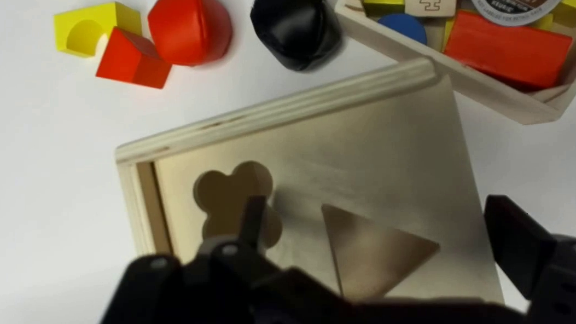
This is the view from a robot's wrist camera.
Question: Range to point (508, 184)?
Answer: approximately 10.4 inches

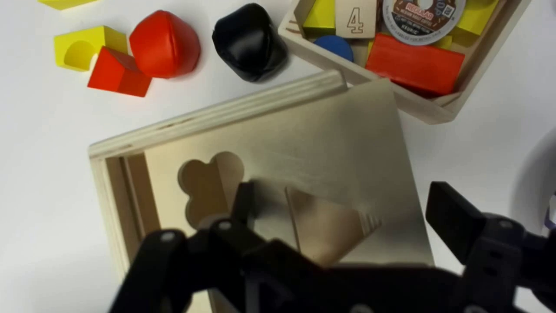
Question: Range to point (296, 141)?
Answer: approximately 5.9 inches

